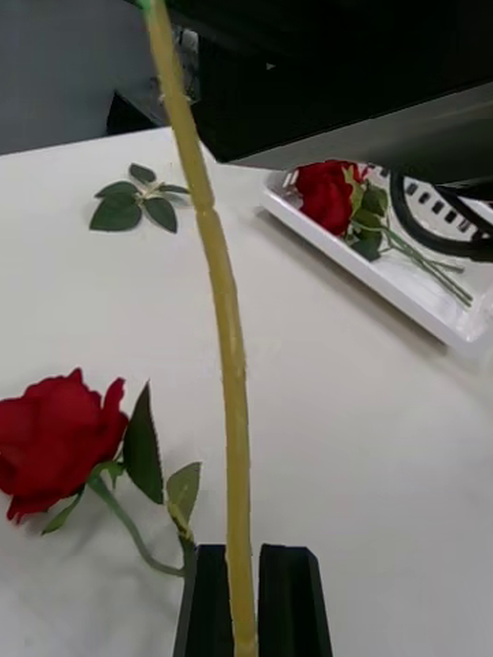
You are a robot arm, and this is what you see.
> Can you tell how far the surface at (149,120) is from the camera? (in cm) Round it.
213
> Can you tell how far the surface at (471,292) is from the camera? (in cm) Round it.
79
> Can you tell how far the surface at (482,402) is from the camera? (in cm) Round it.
62
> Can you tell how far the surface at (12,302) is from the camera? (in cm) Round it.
43
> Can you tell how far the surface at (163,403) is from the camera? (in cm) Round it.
42
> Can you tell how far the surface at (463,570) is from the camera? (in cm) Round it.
43
